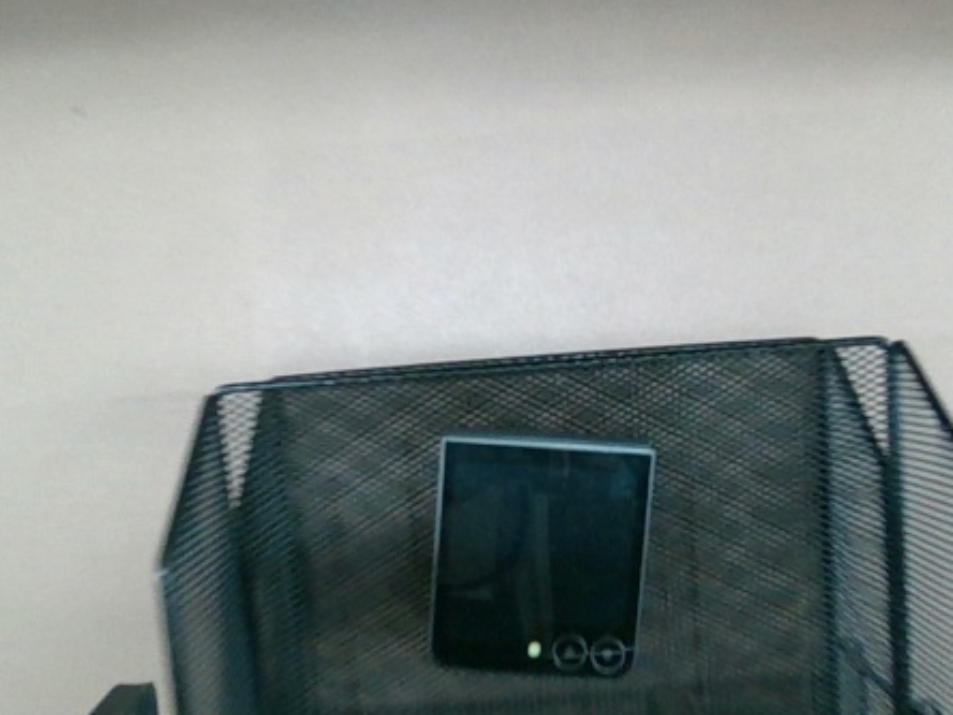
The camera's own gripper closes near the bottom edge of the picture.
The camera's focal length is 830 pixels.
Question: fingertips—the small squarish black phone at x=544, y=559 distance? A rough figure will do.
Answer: 13 cm.

